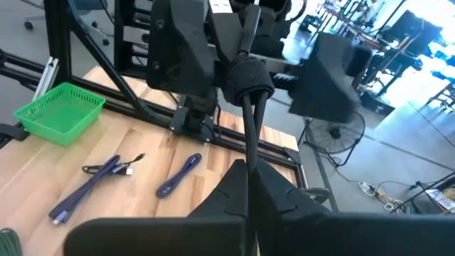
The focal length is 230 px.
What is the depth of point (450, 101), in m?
4.416
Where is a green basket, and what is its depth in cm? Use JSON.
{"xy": [57, 116], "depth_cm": 56.1}
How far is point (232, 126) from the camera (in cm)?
79.0
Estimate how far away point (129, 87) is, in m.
0.611
